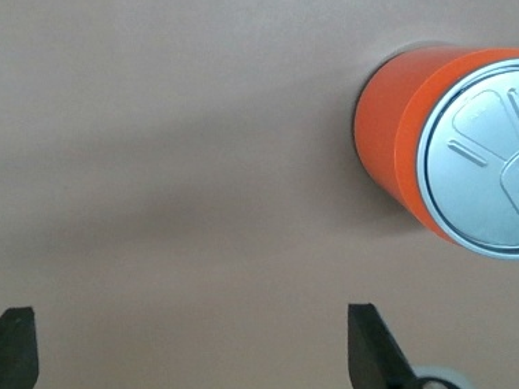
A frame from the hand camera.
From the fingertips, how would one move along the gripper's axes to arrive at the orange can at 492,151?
22.6cm to the right, 0.4cm up and 26.0cm forward
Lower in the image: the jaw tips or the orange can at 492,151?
the jaw tips
